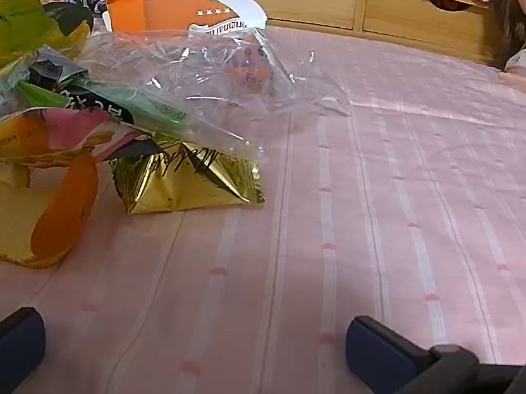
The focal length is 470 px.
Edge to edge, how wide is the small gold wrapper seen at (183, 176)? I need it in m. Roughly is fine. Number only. 0.03
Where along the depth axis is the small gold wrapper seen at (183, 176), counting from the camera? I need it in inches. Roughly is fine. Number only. 8
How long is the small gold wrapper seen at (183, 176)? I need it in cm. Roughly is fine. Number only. 6
